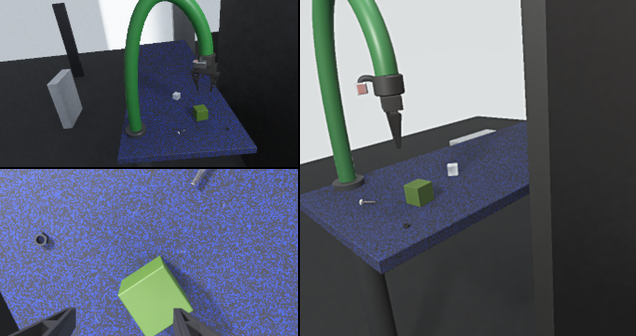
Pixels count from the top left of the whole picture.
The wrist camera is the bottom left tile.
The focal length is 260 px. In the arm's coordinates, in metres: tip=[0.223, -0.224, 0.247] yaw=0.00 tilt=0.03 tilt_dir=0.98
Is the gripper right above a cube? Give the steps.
Cube: pixel (153, 297)
Spot straight below the gripper: (134, 255)
Error right in the picture ≈ 0.018 m
Error up in the picture ≈ -0.028 m
Picture right, in the arm's axes = (cos(yaw), sin(yaw)) = (cos(0.00), sin(0.00)) = (1.000, 0.000)
Picture up, in the arm's axes = (-sin(yaw), cos(yaw)) = (0.000, 1.000)
Move = error right × picture right + error up × picture up = 0.018 × (1.000, 0.000) + (-0.028) × (0.000, 1.000) = (0.018, -0.028) m
New position = tip + move = (0.223, -0.224) + (0.018, -0.028) = (0.241, -0.252) m
Length of the move = √(0.018² + (-0.028)²) = 0.033 m
Lined up (within 0.02 m)? 0.033 ≥ 0.02, so no
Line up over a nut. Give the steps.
Nut: pixel (37, 240)
Spot straight below the gripper: (134, 255)
Error right in the picture ≈ -0.103 m
Error up in the picture ≈ 0.016 m
Picture right, in the arm's axes = (cos(yaw), sin(yaw)) = (cos(0.00), sin(0.00)) = (1.000, 0.000)
Picture up, in the arm's axes = (-sin(yaw), cos(yaw)) = (0.000, 1.000)
Move = error right × picture right + error up × picture up = -0.103 × (1.000, 0.000) + 0.016 × (0.000, 1.000) = (-0.103, 0.016) m
New position = tip + move = (0.223, -0.224) + (-0.103, 0.016) = (0.120, -0.208) m
Length of the move = √((-0.103)² + 0.016²) = 0.104 m
Already lined up (within 0.02 m)? 0.104 ≥ 0.02, so no
